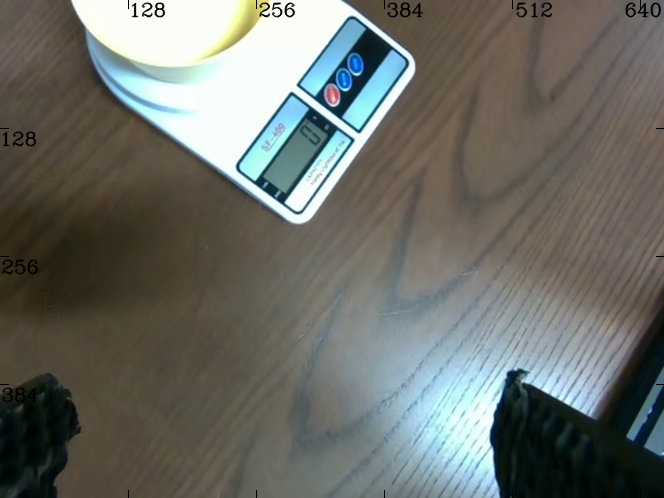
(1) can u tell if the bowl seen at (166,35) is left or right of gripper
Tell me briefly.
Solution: The bowl seen at (166,35)? left.
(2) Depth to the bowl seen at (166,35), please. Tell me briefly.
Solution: I'd say 29 cm.
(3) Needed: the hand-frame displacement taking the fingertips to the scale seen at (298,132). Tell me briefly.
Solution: That's 1 cm right, 1 cm up and 24 cm forward.
